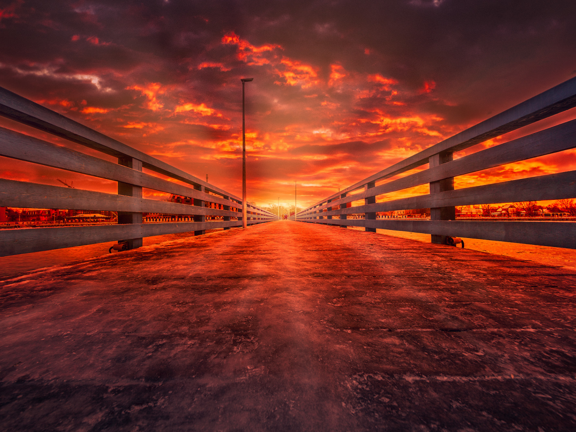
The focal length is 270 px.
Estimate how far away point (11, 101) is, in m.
2.190
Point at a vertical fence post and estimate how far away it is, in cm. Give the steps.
Position in the image: (441, 188)
Opposite edges: (441, 152), (441, 244)
Span in the image = 244 - 152 = 92 px
Physical span: about 117.3 cm
Depth = focal length * physical span / span in the image = 270 * 117.3 / 92 = 344.2 cm
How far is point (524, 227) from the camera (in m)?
2.366
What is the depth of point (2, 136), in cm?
208.5
